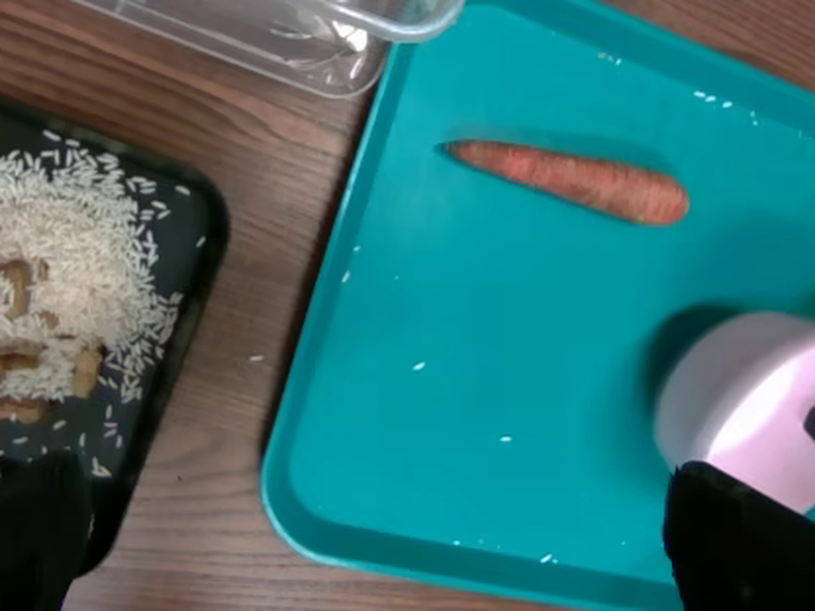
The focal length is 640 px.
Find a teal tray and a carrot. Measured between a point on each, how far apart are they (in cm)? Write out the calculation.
Teal tray: pixel (467, 472), depth ≈ 33.8 cm
Carrot: pixel (623, 190), depth ≈ 30.8 cm
Offset across the image ≈ 16.3 cm
Depth offset = 33.8 - 30.8 = 3.0 cm
Straight-line distance = √(offset across the image² + depth offset²) = √(16.3² + 3.0²) = 16.6 cm
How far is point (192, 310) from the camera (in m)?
0.296
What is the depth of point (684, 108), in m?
0.334
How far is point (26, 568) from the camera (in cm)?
8.0
